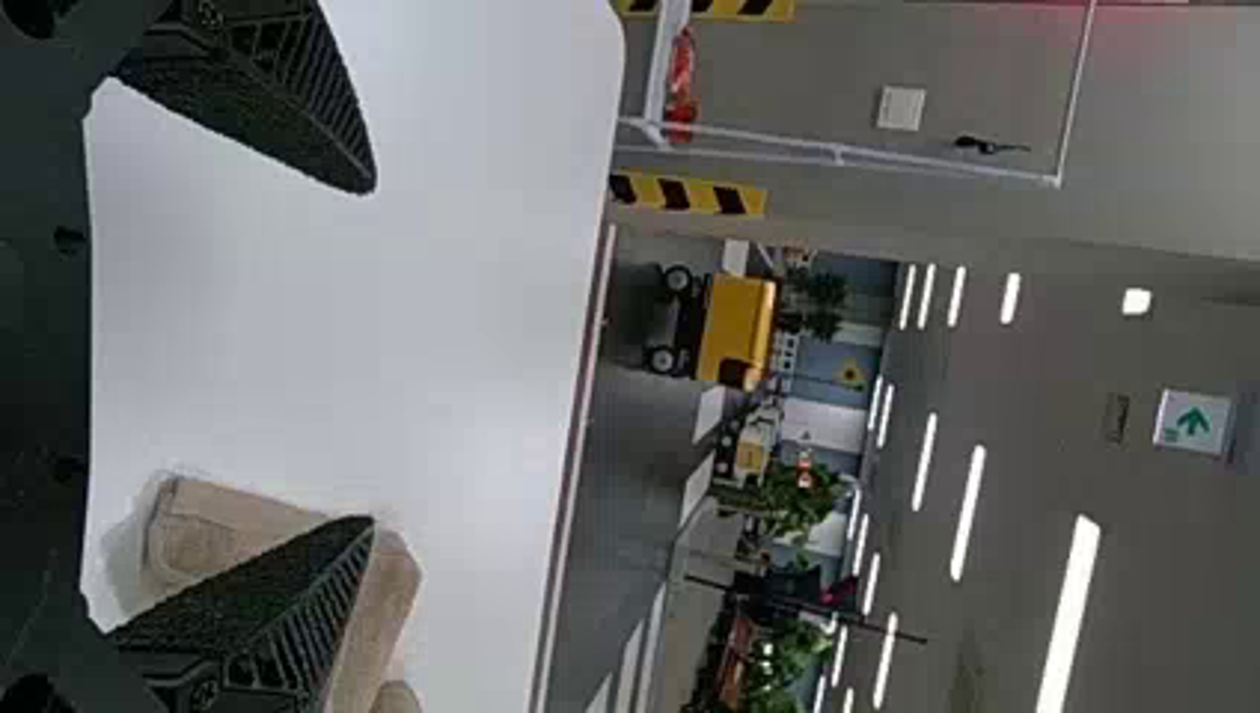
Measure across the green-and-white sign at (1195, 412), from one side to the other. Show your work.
Actual span ≈ 22.6 cm
Edges: (1190, 449), (1198, 393)
Span in the image = sqrt((1198 - 1190)^2 + (449 - 393)^2) = 57 px
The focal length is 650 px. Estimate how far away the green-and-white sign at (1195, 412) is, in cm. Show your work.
Distance from the camera = focal length * actual span / span in the image = 650 * 22.6 / 57 = 257.7 cm
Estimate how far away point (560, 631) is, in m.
3.490
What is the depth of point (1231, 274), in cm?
189.7
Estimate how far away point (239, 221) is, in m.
0.293
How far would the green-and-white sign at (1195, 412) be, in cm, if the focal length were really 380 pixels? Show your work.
Distance from the camera = focal length * actual span / span in the image = 380 * 22.6 / 57 = 150.7 cm
